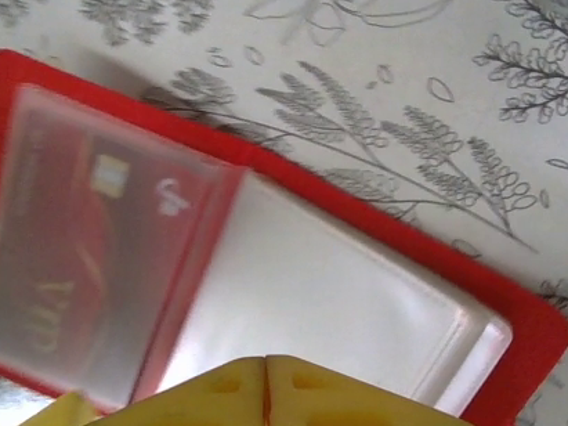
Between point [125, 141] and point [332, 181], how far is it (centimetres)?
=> 5.5 centimetres.
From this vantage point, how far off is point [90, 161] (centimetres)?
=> 14.4 centimetres.
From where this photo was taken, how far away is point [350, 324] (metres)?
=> 0.143 metres.
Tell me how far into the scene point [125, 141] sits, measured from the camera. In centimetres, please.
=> 14.0 centimetres.
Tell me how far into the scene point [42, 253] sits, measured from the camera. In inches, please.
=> 6.2 inches.
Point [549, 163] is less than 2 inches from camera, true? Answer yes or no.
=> No.
